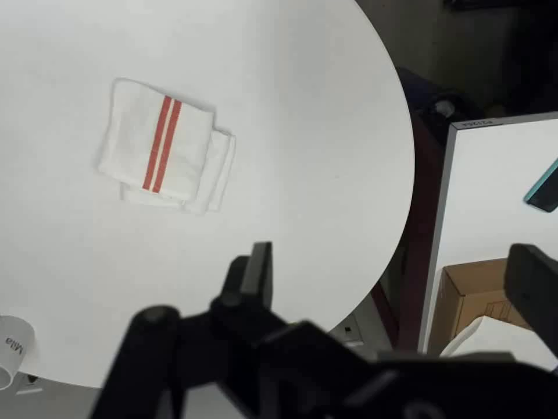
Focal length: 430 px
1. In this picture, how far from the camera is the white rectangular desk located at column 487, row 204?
I'd estimate 76.4 cm.
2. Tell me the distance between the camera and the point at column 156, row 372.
Roughly 8.9 cm.
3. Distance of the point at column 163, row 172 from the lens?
Somewhere near 64.1 cm.
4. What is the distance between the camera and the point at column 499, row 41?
That's 137.1 cm.
